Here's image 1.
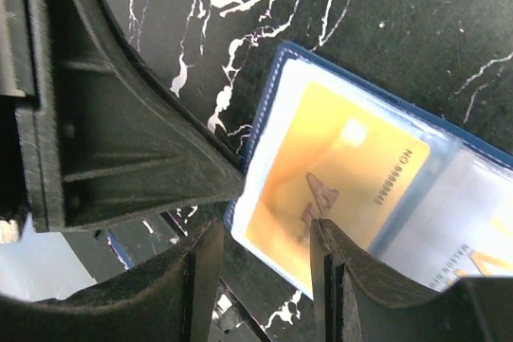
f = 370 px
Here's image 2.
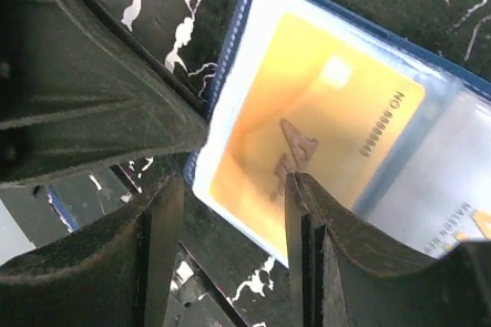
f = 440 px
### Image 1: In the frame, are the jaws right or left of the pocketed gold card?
left

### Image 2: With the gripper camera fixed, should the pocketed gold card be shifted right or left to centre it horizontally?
left

